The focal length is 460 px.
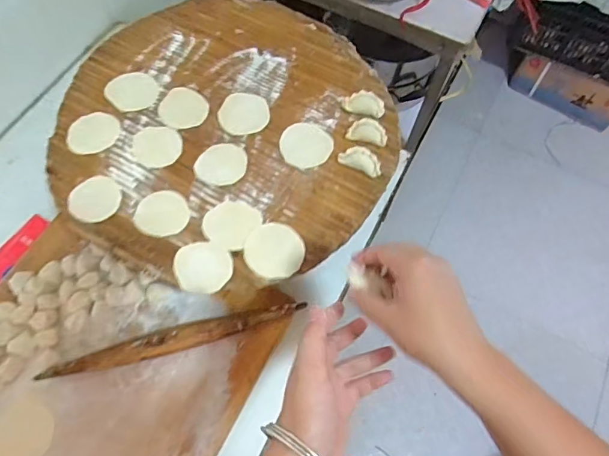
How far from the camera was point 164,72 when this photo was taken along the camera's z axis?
2.200 feet

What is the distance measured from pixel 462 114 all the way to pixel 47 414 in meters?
1.58

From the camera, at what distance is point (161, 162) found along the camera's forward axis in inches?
23.89

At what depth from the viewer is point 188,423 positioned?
0.57m

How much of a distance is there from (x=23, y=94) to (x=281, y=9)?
17.87 inches

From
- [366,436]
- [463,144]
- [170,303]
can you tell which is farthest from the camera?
[463,144]

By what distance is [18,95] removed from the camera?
2.540ft

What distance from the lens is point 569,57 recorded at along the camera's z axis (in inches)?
64.31

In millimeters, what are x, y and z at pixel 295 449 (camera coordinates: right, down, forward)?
(-6, 148, 310)

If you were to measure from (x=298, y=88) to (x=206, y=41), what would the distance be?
0.17 metres

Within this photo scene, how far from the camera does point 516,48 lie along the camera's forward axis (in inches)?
67.48

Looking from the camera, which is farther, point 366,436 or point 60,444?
point 366,436

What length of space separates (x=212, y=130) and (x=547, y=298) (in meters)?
1.23

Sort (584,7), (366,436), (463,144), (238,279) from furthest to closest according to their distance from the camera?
(463,144) → (584,7) → (366,436) → (238,279)

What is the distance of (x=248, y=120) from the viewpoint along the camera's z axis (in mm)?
642

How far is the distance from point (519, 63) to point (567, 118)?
283 millimetres

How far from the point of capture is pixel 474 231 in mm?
1550

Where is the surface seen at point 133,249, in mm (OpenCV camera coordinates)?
(-206, 26, 560)

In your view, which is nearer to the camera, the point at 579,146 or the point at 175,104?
the point at 175,104

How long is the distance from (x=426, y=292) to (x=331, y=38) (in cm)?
50.5

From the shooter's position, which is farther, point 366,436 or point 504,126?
point 504,126

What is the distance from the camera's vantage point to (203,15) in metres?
0.73

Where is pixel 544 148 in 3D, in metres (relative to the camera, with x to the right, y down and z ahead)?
(0.915, -0.304, 1.772)
